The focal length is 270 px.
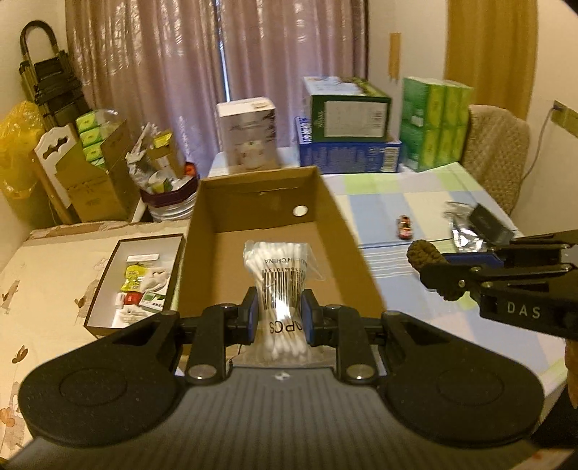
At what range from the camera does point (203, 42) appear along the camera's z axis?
1.218m

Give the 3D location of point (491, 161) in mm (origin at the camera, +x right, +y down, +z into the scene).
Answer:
(812, -259, 790)

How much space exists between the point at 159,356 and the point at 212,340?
17 mm

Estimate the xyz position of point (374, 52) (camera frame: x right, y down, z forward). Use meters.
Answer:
(0.507, -0.966, 1.193)

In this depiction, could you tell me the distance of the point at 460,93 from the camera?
1.925 feet

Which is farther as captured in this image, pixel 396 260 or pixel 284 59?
pixel 284 59

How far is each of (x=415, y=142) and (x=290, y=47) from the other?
3.602 feet

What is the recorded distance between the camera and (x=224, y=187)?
1.560ft

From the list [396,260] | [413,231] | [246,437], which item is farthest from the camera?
[413,231]

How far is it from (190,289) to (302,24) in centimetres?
153.1

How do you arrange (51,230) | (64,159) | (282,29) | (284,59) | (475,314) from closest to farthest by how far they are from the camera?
(475,314) < (64,159) < (51,230) < (282,29) < (284,59)

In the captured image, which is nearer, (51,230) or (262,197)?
(262,197)

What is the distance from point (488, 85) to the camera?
2.163 feet

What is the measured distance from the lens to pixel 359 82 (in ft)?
2.263

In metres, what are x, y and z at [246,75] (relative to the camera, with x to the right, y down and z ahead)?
(-0.209, -0.910, 1.416)

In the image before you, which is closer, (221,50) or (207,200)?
(207,200)

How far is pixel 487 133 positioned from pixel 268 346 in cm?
105.5

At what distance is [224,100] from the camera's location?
1461mm

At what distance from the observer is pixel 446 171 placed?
70.2cm

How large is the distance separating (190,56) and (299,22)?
25.93 inches

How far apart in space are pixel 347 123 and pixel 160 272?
0.691 meters

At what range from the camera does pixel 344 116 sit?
59.8cm

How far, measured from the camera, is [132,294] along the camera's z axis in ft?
2.376
